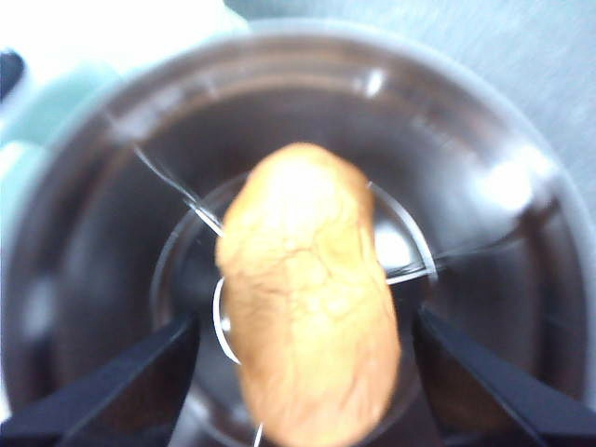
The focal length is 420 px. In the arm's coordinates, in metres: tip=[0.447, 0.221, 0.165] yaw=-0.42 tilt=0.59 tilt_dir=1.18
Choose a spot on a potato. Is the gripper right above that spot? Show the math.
Potato: at (312, 339)
Spot straight below the gripper: (308, 322)
Offset right in the image ≈ 0.001 m
Offset up in the image ≈ -0.004 m
Image right, in the arm's axes = (cos(yaw), sin(yaw)) = (cos(-0.42), sin(-0.42)) = (0.913, -0.408)
Image up, in the arm's axes = (-sin(yaw), cos(yaw)) = (0.408, 0.913)
Move = offset right × image right + offset up × image up = 0.001 × (0.913, -0.408) + (-0.004) × (0.408, 0.913) = (-0.001, -0.004) m
New position = tip + move = (0.447, 0.221) + (-0.001, -0.004) = (0.446, 0.217) m
Length of the move = √((-0.001)² + (-0.004)²) = 0.004 m
Lined up (within 0.02 m)? 0.004 < 0.02, so yes
